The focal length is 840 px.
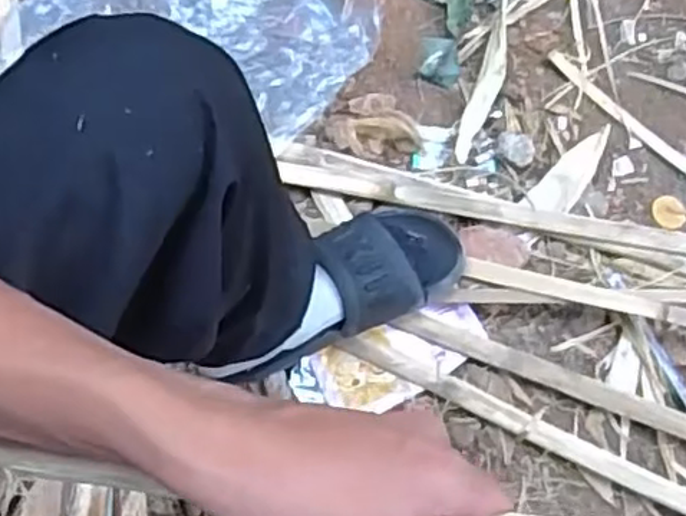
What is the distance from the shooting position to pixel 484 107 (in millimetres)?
919

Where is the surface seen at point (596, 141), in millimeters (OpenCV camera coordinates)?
(273, -125, 890)

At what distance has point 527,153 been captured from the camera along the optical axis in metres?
0.91

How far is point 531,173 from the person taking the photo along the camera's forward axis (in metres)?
0.90

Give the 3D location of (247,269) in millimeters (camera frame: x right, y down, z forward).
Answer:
(-59, 8, 534)

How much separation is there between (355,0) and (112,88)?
64.7 centimetres

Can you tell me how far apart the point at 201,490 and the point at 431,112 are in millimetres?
690

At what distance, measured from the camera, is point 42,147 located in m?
0.37

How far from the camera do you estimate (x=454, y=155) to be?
91.1 centimetres

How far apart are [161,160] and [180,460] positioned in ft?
0.45

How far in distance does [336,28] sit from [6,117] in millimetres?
616

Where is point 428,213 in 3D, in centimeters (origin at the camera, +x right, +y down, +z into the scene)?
(8.8, -4.5, 85.5)

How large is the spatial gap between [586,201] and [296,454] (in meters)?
0.64

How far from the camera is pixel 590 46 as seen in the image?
959 millimetres

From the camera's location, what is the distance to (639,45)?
955 millimetres

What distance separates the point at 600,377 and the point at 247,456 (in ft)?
1.99

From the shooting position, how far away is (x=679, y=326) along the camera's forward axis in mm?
829

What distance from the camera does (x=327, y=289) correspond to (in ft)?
2.53
